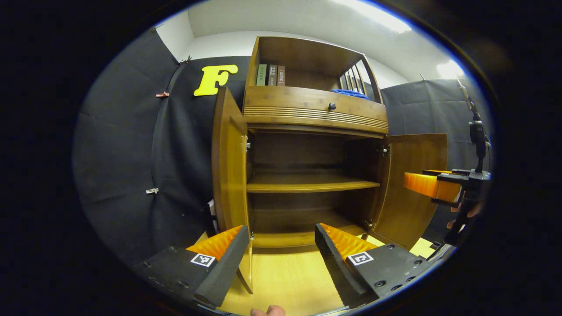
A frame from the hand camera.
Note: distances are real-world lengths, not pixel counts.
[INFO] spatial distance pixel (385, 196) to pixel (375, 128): 32 centimeters
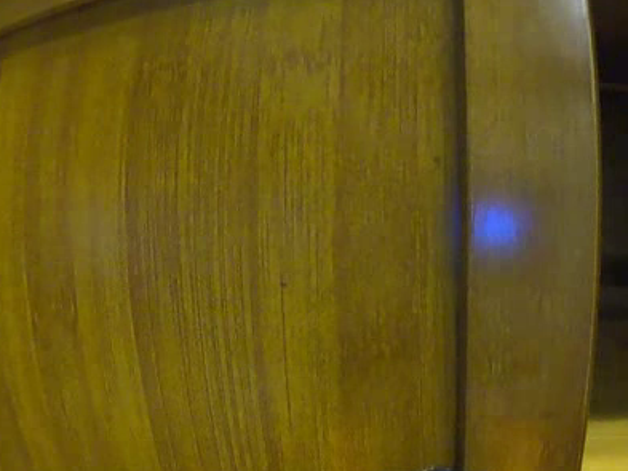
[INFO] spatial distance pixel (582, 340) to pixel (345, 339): 6 centimeters
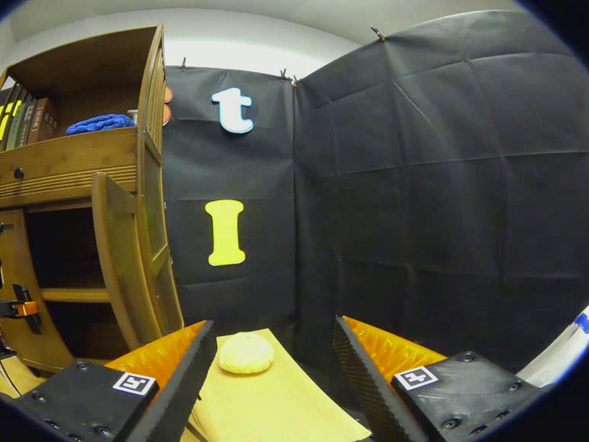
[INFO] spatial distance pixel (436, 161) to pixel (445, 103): 23 centimeters
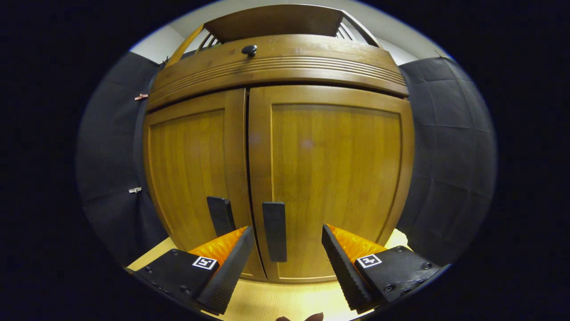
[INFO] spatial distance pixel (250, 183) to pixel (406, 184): 25 centimeters
